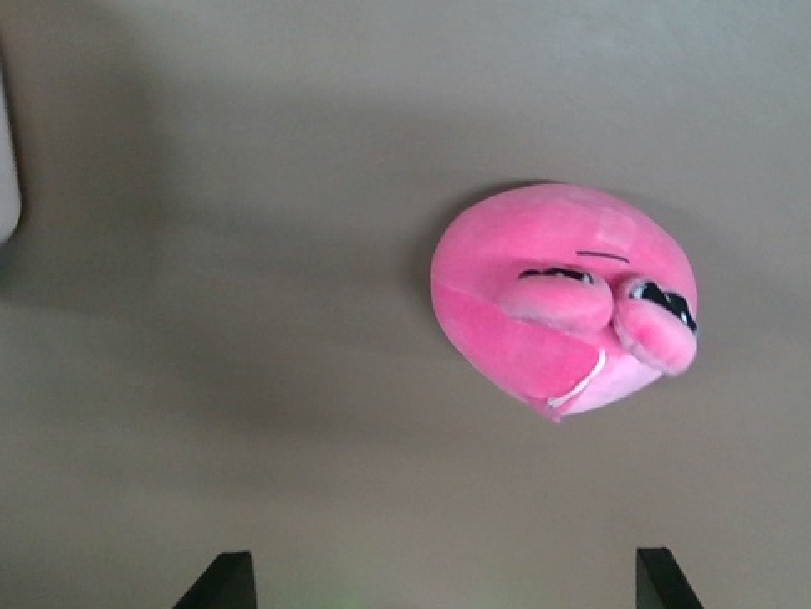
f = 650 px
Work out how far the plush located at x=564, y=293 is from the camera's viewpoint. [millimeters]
338 millimeters

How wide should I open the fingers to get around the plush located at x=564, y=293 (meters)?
0.171 meters

